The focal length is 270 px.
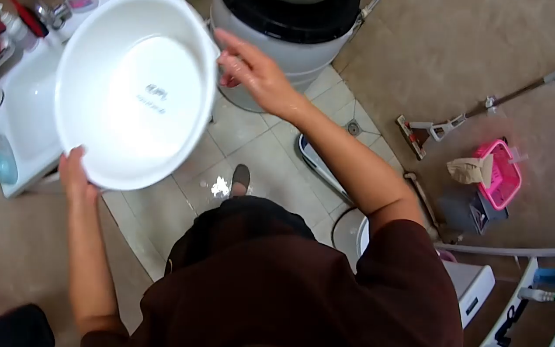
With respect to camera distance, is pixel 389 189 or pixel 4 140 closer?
pixel 389 189

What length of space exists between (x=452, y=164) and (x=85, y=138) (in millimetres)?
1256

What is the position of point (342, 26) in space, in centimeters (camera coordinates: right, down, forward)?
(22.0, -46.0, 75.2)

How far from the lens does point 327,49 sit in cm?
89.0

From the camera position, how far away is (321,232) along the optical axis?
150.0 cm

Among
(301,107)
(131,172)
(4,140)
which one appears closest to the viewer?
(301,107)

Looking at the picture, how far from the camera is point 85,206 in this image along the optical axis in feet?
1.173

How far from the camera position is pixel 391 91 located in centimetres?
130.9

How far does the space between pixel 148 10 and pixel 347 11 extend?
0.643 metres

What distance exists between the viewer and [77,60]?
0.381 m

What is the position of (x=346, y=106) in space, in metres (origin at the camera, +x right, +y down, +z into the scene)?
(0.435, -0.406, 1.601)

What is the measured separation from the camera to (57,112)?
388 mm

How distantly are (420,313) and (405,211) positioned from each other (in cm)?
18.6

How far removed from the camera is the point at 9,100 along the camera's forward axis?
52.6 cm

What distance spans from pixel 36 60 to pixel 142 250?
1012 millimetres

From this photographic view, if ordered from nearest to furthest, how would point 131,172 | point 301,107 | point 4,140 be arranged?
point 301,107 < point 131,172 < point 4,140

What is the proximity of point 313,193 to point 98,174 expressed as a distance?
1.192 meters

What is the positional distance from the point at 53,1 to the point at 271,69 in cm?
73.4

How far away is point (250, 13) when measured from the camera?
2.250 feet

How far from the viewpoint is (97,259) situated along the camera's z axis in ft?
1.165

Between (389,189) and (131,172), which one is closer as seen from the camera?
(389,189)

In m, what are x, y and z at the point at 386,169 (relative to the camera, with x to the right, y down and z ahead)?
(0.161, -0.001, 0.376)
